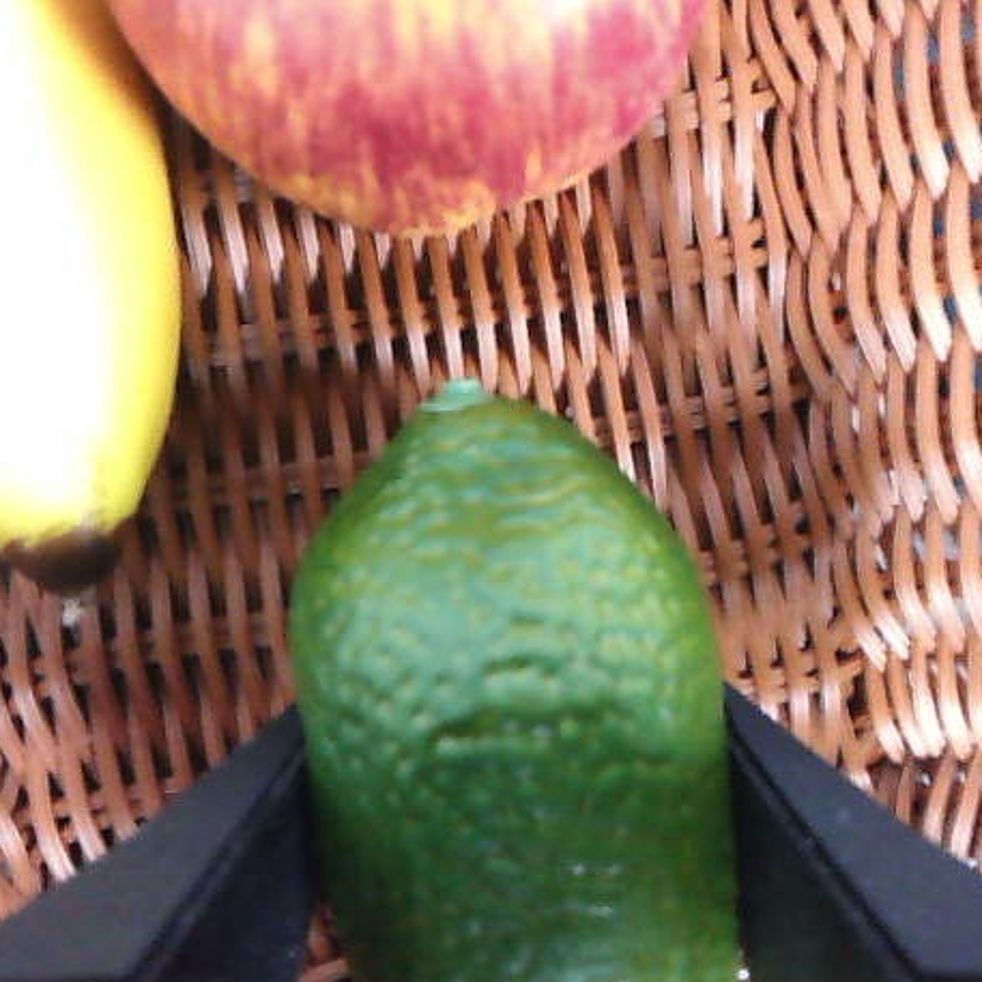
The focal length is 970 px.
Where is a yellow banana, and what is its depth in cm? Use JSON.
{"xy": [1, 265], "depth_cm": 10.7}
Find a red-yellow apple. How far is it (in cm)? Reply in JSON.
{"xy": [402, 97], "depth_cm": 9.6}
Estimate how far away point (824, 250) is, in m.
0.15
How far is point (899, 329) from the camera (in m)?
0.14
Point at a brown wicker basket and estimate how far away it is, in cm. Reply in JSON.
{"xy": [869, 308], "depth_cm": 14.2}
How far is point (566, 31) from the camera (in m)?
0.09
